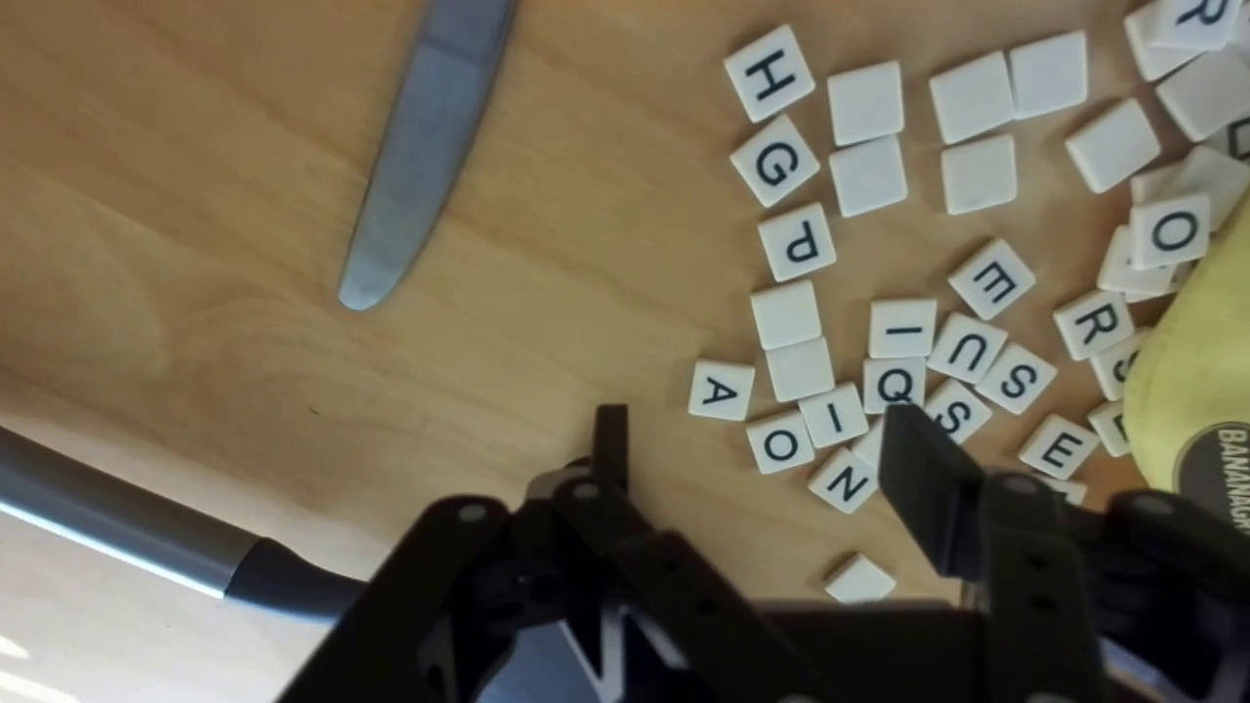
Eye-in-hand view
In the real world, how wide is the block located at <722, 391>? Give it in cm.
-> 1.9 centimetres
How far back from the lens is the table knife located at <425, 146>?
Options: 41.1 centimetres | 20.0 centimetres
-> 20.0 centimetres
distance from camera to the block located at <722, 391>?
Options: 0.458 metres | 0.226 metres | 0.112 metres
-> 0.226 metres
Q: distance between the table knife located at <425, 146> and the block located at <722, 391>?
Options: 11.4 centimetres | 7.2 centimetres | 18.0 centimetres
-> 11.4 centimetres
